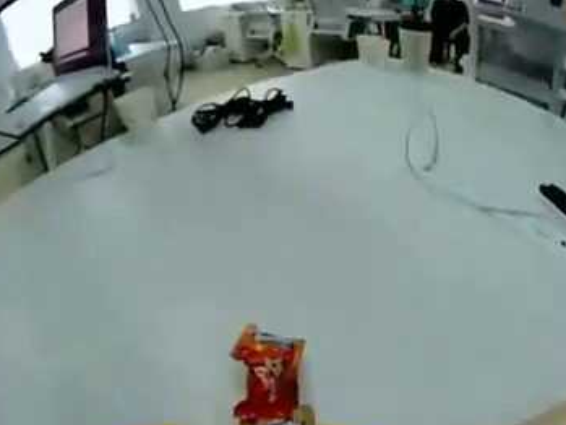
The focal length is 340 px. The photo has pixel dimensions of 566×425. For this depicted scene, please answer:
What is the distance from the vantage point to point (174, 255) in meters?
0.429

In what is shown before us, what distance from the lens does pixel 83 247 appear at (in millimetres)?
486

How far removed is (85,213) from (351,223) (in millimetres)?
495

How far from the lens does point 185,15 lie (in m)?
4.189

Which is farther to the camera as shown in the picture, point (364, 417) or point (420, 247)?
point (420, 247)

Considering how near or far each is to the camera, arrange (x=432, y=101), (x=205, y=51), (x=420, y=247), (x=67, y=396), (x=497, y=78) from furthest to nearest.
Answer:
1. (x=205, y=51)
2. (x=497, y=78)
3. (x=432, y=101)
4. (x=420, y=247)
5. (x=67, y=396)

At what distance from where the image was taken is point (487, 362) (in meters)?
0.242

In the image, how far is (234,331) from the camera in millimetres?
313

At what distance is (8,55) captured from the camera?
2.817 metres

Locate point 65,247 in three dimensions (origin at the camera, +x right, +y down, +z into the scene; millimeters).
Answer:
(-366, 47, 497)

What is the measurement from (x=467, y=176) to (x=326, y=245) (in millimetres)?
300

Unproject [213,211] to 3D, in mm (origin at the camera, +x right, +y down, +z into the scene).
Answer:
(-104, -2, 511)

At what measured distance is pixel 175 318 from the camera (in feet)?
1.096

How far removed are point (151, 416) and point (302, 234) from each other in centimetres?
27.6

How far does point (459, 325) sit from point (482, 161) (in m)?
0.399

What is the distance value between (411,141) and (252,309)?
49.2 centimetres

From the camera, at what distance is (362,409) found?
229 mm

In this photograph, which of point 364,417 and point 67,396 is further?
point 67,396

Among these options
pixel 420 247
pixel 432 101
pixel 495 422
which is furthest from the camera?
pixel 432 101

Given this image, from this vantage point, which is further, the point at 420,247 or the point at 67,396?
the point at 420,247

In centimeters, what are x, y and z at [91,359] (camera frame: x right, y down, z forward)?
(-20.0, 14.9, 29.5)

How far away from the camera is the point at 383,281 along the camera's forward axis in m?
0.344

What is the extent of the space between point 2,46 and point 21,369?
445.4cm
